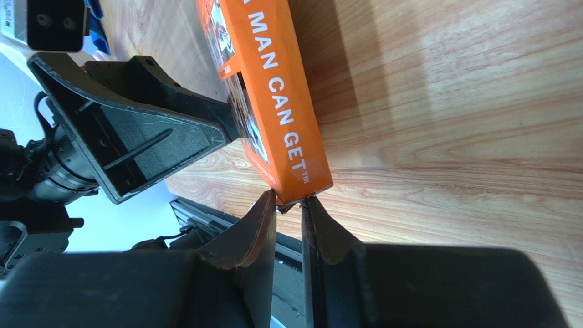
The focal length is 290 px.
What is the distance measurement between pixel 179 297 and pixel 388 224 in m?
0.146

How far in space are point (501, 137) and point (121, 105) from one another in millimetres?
189

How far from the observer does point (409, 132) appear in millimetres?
126

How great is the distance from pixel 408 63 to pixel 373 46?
0.017 meters

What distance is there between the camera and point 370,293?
3.2 centimetres

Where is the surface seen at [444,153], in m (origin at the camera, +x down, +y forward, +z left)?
(-0.004, 0.117, -0.063)

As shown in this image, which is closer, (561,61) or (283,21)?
(561,61)

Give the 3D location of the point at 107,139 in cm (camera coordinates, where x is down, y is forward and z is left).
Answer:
(-1.5, 18.9, 11.7)

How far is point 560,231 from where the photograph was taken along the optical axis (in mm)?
96

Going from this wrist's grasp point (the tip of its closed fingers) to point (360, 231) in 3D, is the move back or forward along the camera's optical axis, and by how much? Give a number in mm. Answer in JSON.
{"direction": "forward", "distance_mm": 33}

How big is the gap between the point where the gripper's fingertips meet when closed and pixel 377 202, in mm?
51

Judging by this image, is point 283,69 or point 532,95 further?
point 283,69

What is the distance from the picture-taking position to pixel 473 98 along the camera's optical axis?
101 millimetres

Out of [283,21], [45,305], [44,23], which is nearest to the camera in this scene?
[45,305]

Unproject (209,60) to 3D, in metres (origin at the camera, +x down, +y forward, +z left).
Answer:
(-0.089, 0.255, 0.068)

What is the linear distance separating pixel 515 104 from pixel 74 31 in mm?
278

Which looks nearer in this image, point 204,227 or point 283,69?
point 283,69

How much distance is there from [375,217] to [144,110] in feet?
0.491

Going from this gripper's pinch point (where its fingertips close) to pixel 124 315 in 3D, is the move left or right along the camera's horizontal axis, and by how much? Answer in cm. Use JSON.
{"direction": "left", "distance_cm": 1.6}

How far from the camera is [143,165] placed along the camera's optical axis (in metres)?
0.191

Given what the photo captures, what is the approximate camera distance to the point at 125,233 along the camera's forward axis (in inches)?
30.73

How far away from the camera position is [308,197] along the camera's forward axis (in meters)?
0.132

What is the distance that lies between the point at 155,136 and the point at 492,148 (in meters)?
0.175

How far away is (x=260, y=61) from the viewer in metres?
0.111

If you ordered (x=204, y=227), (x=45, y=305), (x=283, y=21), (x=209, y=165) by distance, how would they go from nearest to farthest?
(x=45, y=305) → (x=283, y=21) → (x=209, y=165) → (x=204, y=227)

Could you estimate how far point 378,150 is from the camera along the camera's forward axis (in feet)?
0.473

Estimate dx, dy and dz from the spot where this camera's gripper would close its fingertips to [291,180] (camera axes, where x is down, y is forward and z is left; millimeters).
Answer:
(-10, -26, -2)
